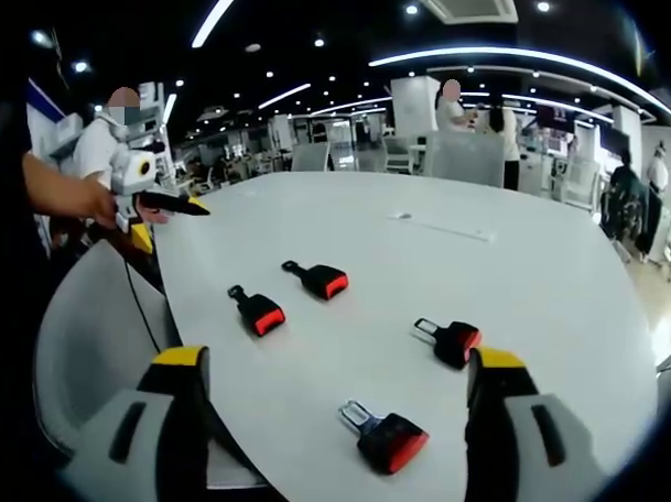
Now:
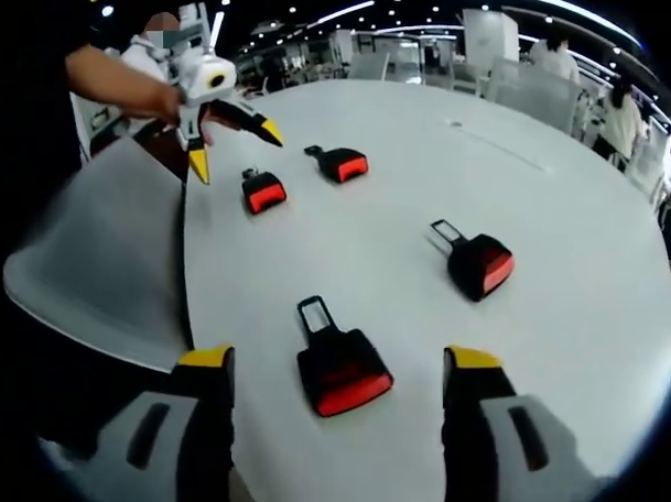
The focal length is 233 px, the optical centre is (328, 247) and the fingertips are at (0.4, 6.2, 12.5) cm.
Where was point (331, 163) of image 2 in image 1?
[316, 282]
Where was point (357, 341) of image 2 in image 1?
[396, 420]
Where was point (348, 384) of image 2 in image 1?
[401, 446]
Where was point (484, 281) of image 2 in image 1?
[464, 354]
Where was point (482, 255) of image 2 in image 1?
[458, 338]
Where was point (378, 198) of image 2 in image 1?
[363, 309]
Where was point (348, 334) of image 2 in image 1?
[386, 418]
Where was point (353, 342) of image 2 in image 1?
[393, 422]
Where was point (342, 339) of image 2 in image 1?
[383, 423]
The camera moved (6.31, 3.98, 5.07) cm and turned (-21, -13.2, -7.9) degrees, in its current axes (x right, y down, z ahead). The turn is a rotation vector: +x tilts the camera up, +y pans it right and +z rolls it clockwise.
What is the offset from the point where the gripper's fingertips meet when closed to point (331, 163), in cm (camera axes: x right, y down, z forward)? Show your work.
Match in image 1: (316, 282)
Lens distortion: small
Without the rotation = (316, 282) rotated by (21, 13.2, 7.9) degrees = (372, 197)
Disparity in x = 372 − 331 = 41 px
Pixels from centre = 372 − 328 = 44 px
Depth = (focal length × move right − pixels from centre × move ahead) ÷ disparity = (233 × 6.31 − 44 × 5.07) ÷ 41 = (1470.23 − 223.08) ÷ 41 = 1247.15 ÷ 41 = 30.4 cm
Right of the camera ≈ 0.4 cm
Down from the camera ≈ -11.5 cm
Offset = (right, down, depth) − fingertips = (0.4, -11.5, 30.4) − (0.4, 6.2, 12.5) = (0.0, -17.7, 17.9) cm
Between the fingers? no
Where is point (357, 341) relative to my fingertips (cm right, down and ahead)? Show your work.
Match in image 1: (396, 420)
Lens distortion: too large to triangulate
Depth ≈ 13.3 cm
Right of the camera ≈ 1.8 cm
Down from the camera ≈ 5.8 cm
Offset = (right, down, depth) − fingertips = (1.8, 5.8, 13.3) − (0.4, 6.2, 12.5) = (1.4, -0.4, 0.8) cm
Between the fingers? maybe
